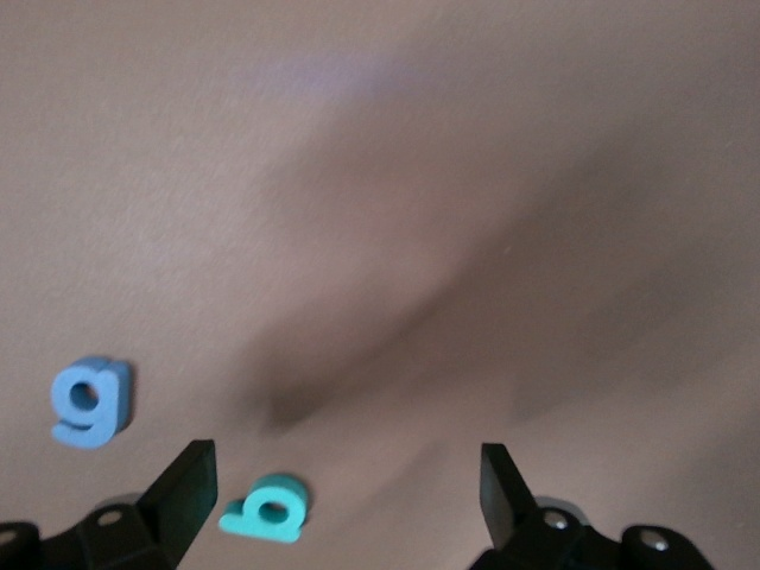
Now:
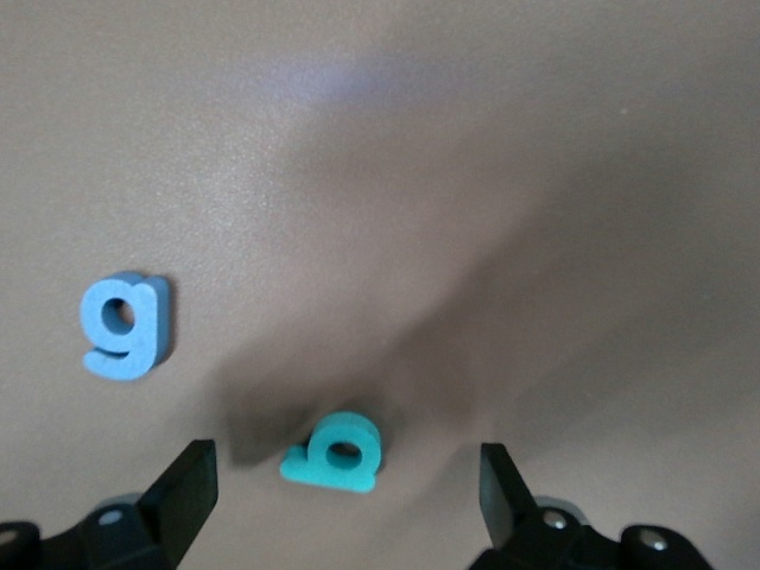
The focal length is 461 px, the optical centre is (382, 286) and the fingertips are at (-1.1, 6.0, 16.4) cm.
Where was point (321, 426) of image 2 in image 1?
[255, 488]
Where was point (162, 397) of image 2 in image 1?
[120, 459]
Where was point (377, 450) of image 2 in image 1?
[302, 508]
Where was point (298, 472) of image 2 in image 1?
[234, 525]
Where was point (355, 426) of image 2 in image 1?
[285, 489]
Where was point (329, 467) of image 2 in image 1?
[261, 521]
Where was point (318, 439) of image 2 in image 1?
[253, 499]
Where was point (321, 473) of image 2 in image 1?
[253, 526]
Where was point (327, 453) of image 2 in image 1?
[259, 510]
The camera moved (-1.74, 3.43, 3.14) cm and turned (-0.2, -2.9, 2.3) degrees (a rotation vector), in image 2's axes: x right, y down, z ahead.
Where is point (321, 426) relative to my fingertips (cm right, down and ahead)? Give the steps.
Match in image 1: (255, 488)
Lens distortion: small
Without the rotation = (255, 488) rotated by (0.2, 2.9, -2.3) degrees = (288, 488)
Shift in y = 488 − 426 = 62 px
Pixels from centre = 488 − 286 = 202 px
Depth = (focal length × move down − pixels from centre × move ahead) ÷ shift = (461 × 3.43 − 202 × 3.14) ÷ 62 = (1581.23 − 634.28) ÷ 62 = 946.95 ÷ 62 = 15.3 cm
Right of the camera = (x − centre x) × depth ÷ focal length = (321 − 382) × 15.3 ÷ 461 = -2.0 cm
Down from the camera = (y − centre y) × depth ÷ focal length = (426 − 286) × 15.3 ÷ 461 = 4.6 cm
From the fingertips = (right, down, depth) − fingertips = (-2.0, 4.6, 15.3) − (-1.1, 6.0, 16.4) = (-0.9, -1.4, -1.1) cm
Between the fingers? maybe
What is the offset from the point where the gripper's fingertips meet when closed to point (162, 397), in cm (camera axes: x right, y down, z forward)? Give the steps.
Match in image 1: (120, 459)
Lens distortion: small
Without the rotation = (120, 459) rotated by (0.2, 2.9, -2.3) degrees = (157, 462)
Shift in y = 462 − 397 = 65 px
Pixels from centre = 462 − 286 = 176 px
Depth = (focal length × move down − pixels from centre × move ahead) ÷ shift = (461 × 3.43 − 176 × 3.14) ÷ 65 = (1581.23 − 552.64) ÷ 65 = 1028.59 ÷ 65 = 15.8 cm
Right of the camera = (x − centre x) × depth ÷ focal length = (162 − 382) × 15.8 ÷ 461 = -7.5 cm
Down from the camera = (y − centre y) × depth ÷ focal length = (397 − 286) × 15.8 ÷ 461 = 3.8 cm
From the fingertips = (right, down, depth) − fingertips = (-7.5, 3.8, 15.8) − (-1.1, 6.0, 16.4) = (-6.4, -2.2, -0.6) cm
Between the fingers? no
